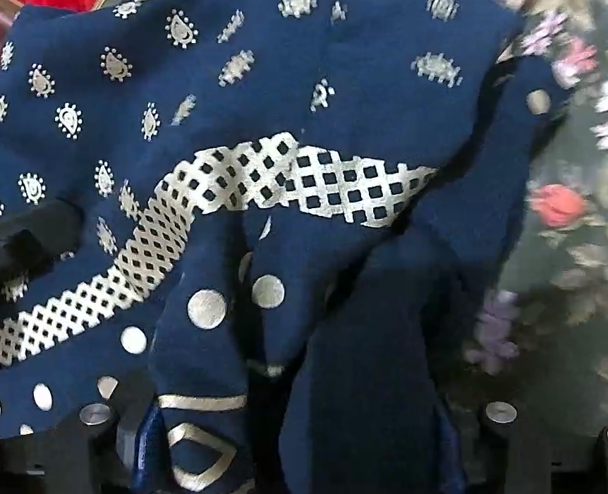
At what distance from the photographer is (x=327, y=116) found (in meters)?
0.109

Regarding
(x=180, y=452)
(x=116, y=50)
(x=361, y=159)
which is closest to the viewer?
(x=180, y=452)

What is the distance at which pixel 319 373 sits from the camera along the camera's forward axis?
9.1 cm

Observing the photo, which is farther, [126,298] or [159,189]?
[126,298]

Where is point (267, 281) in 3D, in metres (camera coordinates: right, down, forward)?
(-0.009, 0.008, 0.103)

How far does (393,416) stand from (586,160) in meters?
0.118

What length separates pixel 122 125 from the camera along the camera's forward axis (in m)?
0.140

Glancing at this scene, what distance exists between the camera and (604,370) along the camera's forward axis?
103mm

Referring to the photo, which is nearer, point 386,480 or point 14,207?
point 386,480

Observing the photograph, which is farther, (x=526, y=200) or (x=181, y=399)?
(x=526, y=200)

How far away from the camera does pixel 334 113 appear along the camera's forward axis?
10.9 centimetres

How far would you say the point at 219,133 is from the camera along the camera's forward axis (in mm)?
112

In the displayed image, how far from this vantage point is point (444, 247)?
0.115 meters

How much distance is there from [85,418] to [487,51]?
0.447ft

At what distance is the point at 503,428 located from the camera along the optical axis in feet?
0.235

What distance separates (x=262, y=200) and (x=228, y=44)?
55mm

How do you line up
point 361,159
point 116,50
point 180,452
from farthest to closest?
point 116,50
point 361,159
point 180,452

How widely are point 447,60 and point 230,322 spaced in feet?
0.291

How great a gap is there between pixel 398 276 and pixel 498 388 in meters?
0.057

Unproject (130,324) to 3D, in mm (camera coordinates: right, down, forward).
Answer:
(-58, 27, 136)

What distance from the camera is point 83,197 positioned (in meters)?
0.146

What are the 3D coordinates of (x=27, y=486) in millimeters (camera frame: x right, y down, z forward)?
(-54, 49, 63)

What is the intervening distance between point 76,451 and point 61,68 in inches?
5.06
